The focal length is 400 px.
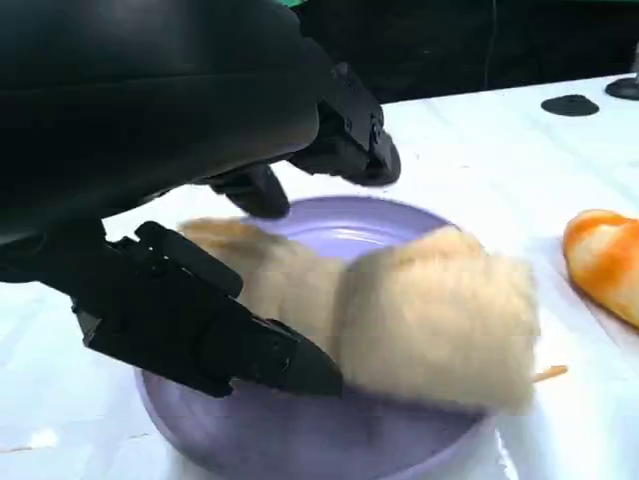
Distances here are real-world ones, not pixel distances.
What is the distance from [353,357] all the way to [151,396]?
9.6 cm

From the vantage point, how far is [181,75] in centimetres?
6.3

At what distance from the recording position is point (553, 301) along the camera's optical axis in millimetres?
228

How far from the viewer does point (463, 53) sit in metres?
0.726

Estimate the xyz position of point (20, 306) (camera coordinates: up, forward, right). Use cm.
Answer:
(-4.6, 27.5, -21.5)

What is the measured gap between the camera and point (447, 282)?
0.151 meters

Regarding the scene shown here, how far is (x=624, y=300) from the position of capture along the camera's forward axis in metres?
0.203

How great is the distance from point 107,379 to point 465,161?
0.332 metres

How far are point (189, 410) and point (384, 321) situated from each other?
0.103 m

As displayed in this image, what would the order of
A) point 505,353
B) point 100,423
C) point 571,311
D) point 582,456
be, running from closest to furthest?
point 505,353
point 582,456
point 100,423
point 571,311

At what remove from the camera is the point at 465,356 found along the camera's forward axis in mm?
141

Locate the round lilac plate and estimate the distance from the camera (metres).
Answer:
[301, 440], 0.173 metres

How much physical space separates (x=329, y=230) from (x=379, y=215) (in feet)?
0.120

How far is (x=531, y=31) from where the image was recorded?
2.325 feet

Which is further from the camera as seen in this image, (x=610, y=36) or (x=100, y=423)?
(x=610, y=36)

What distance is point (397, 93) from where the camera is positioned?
0.763 meters

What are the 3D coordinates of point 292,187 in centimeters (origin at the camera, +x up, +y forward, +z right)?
(5.0, 36.6, -3.0)

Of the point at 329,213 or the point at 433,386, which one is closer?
the point at 433,386

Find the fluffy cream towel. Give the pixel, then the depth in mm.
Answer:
[399, 320], 149 mm
